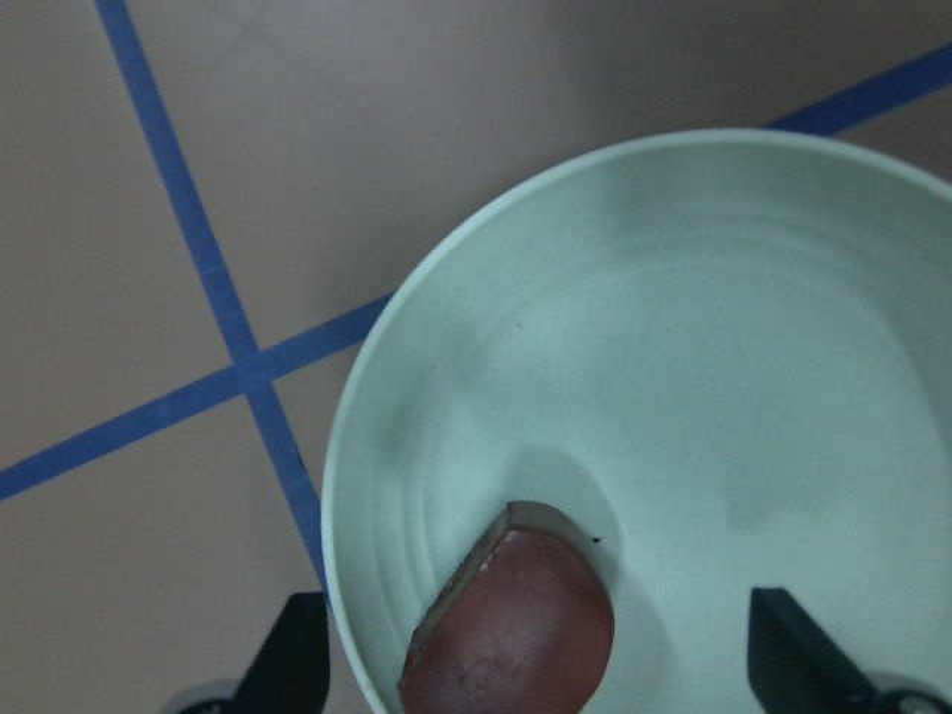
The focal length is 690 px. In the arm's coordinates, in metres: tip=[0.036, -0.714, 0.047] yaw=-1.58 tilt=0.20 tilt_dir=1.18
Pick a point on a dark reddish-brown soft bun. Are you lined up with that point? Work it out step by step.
Dark reddish-brown soft bun: at (513, 624)
Where the gripper would land: (535, 599)
Gap right in the picture: about -0.005 m
Gap up in the picture: about -0.006 m
Picture right, in the arm's axes = (cos(yaw), sin(yaw)) = (cos(-1.58), sin(-1.58)) = (-0.009, -1.000)
Picture up, in the arm's axes = (-sin(yaw), cos(yaw)) = (1.000, -0.009)
Move = gap right * picture right + gap up * picture up = -0.005 * (-0.009, -1.000) + (-0.006) * (1.000, -0.009) = (-0.006, 0.005) m
Goal = tip + move = (0.036, -0.714) + (-0.006, 0.005) = (0.030, -0.709) m
Distance to move = sqrt((-0.006)^2 + 0.005^2) = 0.008 m
Lined up (within 0.02 m)? 0.008 < 0.02, so yes
